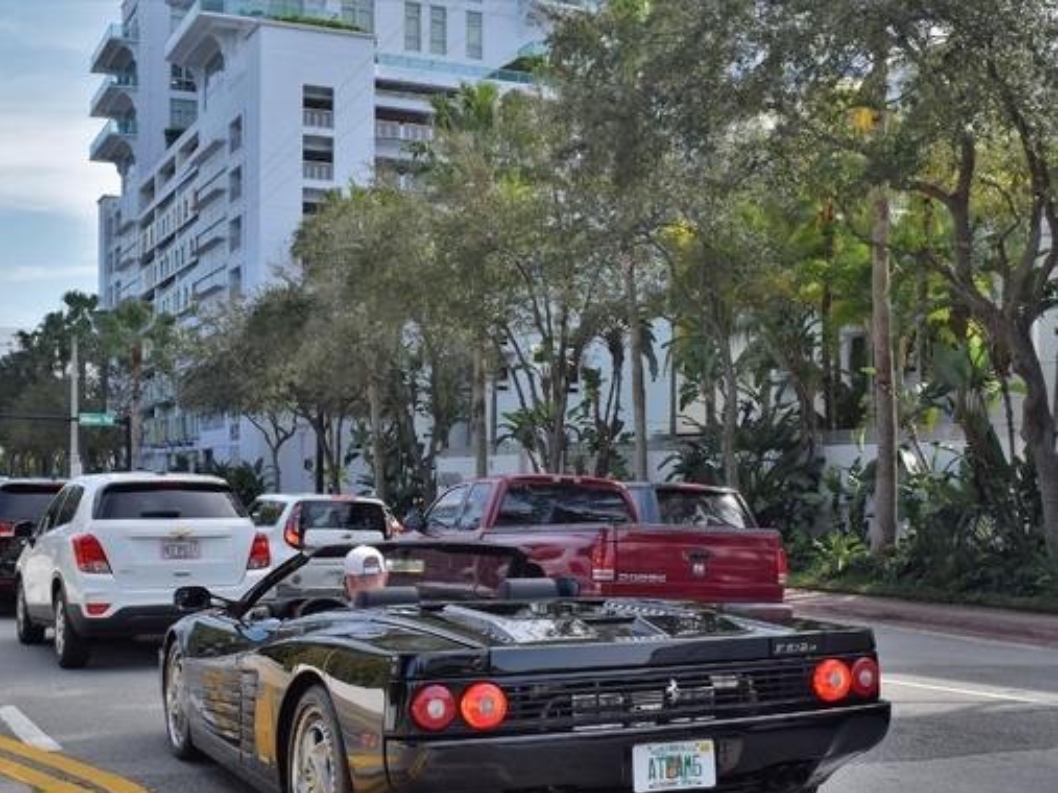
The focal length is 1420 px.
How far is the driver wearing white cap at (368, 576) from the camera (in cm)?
721.9
